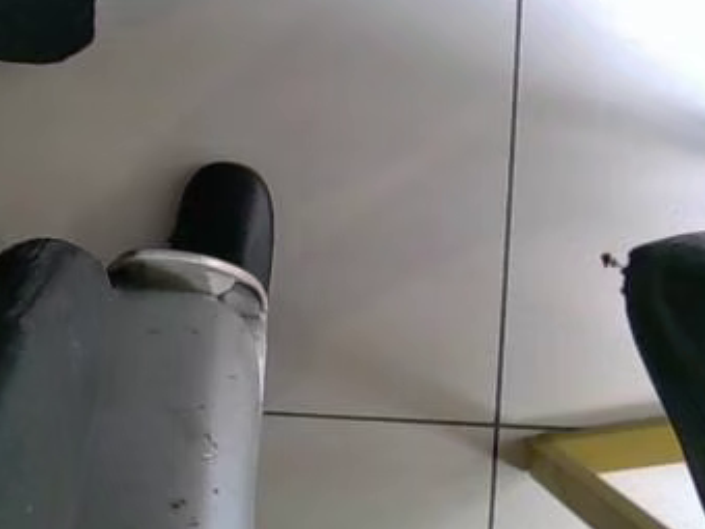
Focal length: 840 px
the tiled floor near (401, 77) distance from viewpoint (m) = 0.624
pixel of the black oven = Not in this picture.
